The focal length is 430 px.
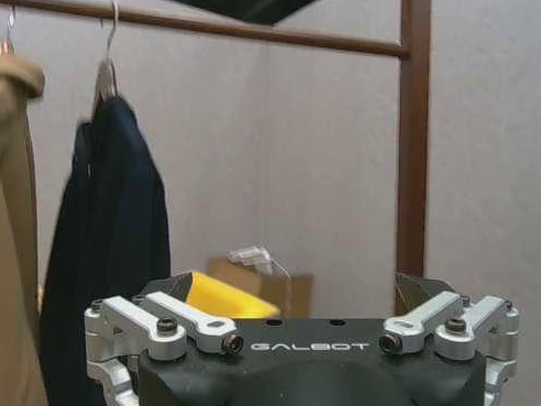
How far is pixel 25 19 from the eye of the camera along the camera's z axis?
194.8 centimetres

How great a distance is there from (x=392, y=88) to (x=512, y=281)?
2.690 feet

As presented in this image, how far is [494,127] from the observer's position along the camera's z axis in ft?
4.425

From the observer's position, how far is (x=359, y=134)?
6.182 feet

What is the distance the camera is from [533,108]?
1.246m

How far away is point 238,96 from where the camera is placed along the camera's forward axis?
93.99 inches

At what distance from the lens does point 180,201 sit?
2.246 metres

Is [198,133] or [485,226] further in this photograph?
[198,133]

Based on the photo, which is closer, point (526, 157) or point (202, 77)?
point (526, 157)

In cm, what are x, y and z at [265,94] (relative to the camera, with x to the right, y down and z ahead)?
(-2.8, -63.5, 247.5)

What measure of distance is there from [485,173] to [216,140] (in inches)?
55.07

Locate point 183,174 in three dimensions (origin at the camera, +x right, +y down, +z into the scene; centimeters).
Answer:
(-45.6, -15.1, 224.8)

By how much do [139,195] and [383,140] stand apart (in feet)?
4.828

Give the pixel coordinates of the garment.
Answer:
(113, 234)

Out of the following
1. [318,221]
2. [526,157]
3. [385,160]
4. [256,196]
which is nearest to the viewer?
[526,157]

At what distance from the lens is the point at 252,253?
2.431m

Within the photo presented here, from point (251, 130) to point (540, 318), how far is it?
66.00 inches

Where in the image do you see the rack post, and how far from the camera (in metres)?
[413, 134], 0.663 metres

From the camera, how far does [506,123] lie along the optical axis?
4.322 feet
